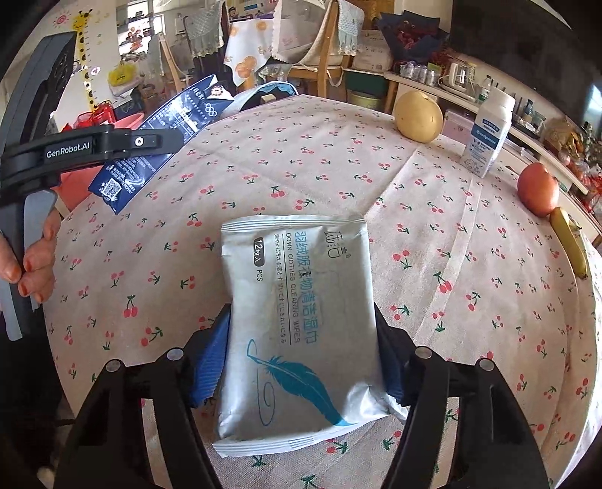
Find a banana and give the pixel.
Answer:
(572,241)

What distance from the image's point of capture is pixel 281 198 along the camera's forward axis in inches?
7.69

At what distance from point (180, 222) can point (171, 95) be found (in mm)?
2167

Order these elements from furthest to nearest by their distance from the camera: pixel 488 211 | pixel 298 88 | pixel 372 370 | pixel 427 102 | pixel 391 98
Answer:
pixel 298 88, pixel 391 98, pixel 427 102, pixel 488 211, pixel 372 370

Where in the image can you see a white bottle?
(487, 135)

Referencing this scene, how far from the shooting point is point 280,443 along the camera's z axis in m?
0.072

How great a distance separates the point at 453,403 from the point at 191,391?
13.4cm

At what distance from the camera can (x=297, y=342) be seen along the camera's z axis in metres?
0.103

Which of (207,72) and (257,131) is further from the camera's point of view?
(207,72)

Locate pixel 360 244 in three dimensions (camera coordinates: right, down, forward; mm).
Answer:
(33, -3, 131)

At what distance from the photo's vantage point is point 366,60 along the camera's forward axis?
110.2 centimetres

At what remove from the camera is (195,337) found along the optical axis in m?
0.085

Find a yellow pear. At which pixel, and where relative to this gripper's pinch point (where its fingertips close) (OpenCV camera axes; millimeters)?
(418,117), offset (166, -226, 134)

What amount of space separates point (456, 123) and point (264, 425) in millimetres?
1414

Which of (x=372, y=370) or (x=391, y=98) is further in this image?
(x=391, y=98)

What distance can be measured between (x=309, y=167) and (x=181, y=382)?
0.217m

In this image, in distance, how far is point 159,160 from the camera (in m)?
0.136

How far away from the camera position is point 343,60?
3.849 ft

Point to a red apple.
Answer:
(538, 190)

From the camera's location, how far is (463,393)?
0.055 metres

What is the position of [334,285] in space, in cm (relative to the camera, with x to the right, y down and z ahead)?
(1.6, 1.9, 11.9)
